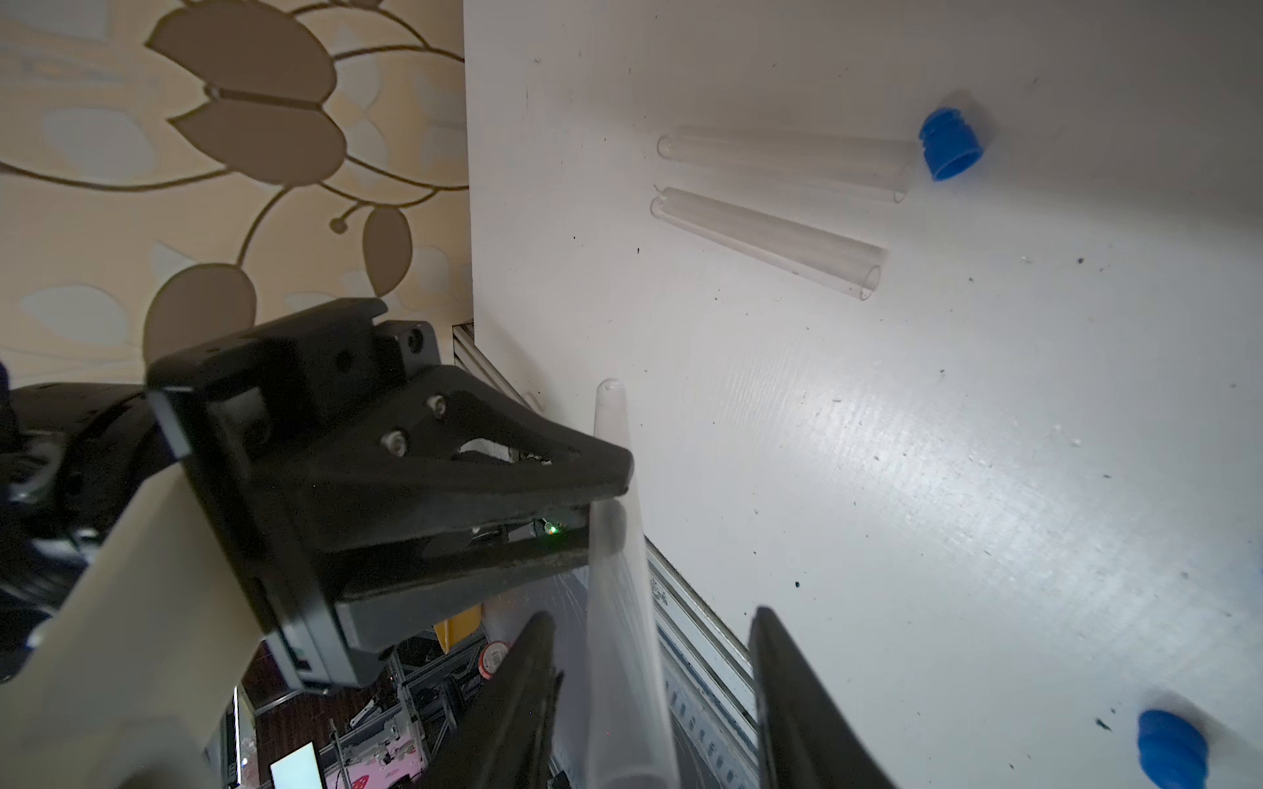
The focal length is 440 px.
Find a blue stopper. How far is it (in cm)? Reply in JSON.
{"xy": [949, 141], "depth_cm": 15.9}
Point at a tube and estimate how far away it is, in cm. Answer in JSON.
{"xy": [835, 261], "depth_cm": 20.7}
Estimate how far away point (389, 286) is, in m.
0.58
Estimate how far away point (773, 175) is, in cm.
22.2
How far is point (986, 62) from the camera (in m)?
0.15
